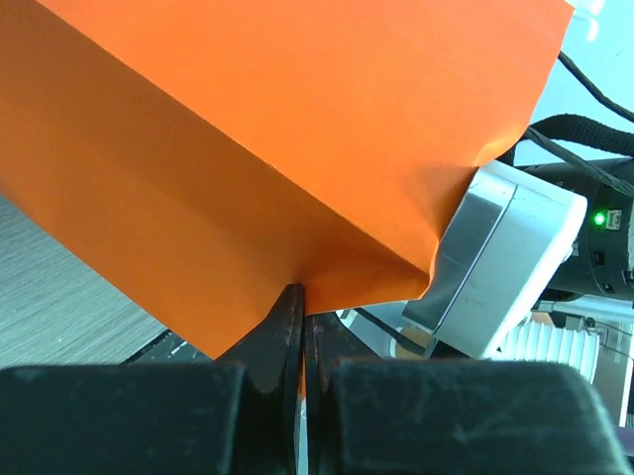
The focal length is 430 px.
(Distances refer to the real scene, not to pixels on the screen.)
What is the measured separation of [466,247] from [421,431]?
0.264ft

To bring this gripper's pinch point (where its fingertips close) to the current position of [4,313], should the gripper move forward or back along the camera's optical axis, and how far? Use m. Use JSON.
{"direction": "forward", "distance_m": 0.113}

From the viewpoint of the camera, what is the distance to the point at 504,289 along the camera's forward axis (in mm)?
106

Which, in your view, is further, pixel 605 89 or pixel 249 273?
pixel 605 89

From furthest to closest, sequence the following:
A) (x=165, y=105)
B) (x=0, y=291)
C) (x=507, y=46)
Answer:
(x=0, y=291) > (x=507, y=46) > (x=165, y=105)

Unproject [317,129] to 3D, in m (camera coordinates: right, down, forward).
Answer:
(0.000, -0.026, 0.102)

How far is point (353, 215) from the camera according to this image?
0.321 ft

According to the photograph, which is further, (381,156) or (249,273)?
(249,273)

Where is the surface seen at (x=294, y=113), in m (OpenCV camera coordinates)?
(-0.005, -0.030, 0.102)

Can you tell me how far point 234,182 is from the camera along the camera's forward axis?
0.106m

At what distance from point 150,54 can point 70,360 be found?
27.9cm

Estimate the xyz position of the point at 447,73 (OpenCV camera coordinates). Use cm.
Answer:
(3.5, -4.3, 11.4)

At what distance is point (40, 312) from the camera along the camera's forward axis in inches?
11.02

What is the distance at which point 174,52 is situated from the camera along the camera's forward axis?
10.0 centimetres

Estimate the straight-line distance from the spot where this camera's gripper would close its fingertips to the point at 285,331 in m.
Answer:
0.051

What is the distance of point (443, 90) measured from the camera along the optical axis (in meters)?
0.112

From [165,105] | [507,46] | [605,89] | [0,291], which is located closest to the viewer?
[165,105]

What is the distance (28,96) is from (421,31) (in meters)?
0.112

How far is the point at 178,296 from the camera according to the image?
149 millimetres

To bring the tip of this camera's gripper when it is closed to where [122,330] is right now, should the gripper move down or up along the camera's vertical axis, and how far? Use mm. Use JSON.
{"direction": "down", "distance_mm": 55}

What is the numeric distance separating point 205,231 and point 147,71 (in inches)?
1.75

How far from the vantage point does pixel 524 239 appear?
10.0 cm

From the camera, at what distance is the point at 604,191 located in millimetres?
155

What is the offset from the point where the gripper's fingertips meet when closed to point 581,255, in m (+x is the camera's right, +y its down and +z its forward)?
(0.104, -0.012, 0.012)

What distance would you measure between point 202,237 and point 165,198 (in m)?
0.015

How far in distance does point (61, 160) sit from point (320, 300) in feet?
0.302

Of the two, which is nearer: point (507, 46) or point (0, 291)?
point (507, 46)
